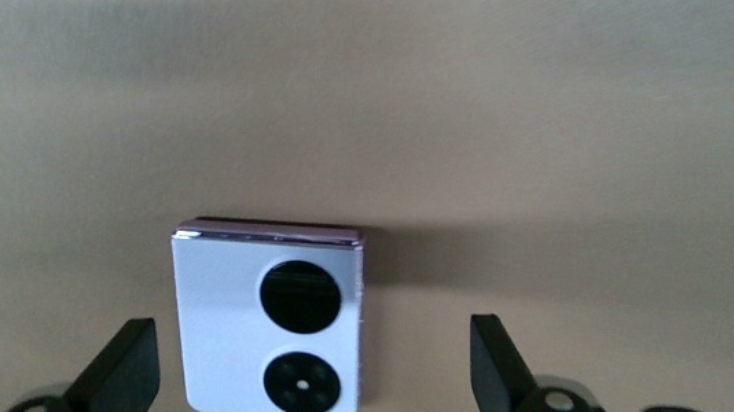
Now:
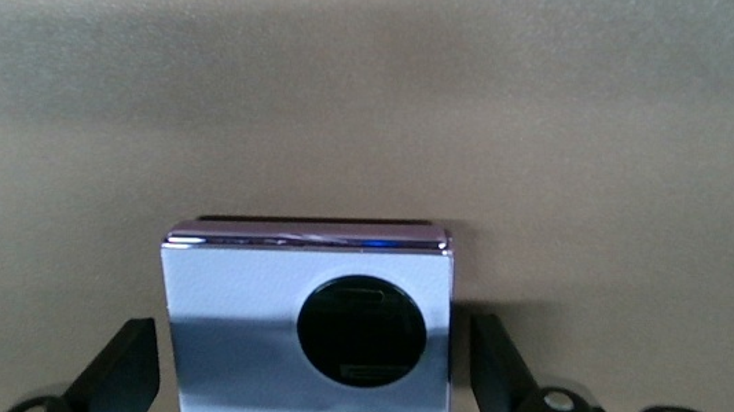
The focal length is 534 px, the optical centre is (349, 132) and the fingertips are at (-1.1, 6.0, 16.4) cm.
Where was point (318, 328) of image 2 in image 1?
[272, 293]
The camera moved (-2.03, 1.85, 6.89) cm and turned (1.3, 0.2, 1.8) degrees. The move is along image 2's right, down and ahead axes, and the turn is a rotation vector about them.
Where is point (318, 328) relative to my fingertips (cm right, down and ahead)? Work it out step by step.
Same point in image 1: (272, 293)
Lens distortion: small
Without the rotation = (272, 293) rotated by (-1.3, -0.2, -1.8) degrees = (275, 309)
Parallax in x = 275 − 318 = -43 px
Pixels from centre = 275 − 349 = -74 px
Depth = (focal length × move right − pixels from centre × move ahead) / parallax = (534 × (-2.03) − (-74) × 6.89) / (-43) = (-1084.02 − (-509.86)) / (-43) = -574.16 / (-43) = 13.4 cm
Right of the camera = (x − centre x) × depth / focal length = (318 − 349) × 13.4 / 534 = -0.8 cm
Down from the camera = (y − centre y) × depth / focal length = (328 − 132) × 13.4 / 534 = 4.9 cm
Offset = (right, down, depth) − fingertips = (-0.8, 4.9, 13.4) − (-1.1, 6.0, 16.4) = (0.3, -1.1, -3.0) cm
Between the fingers? maybe
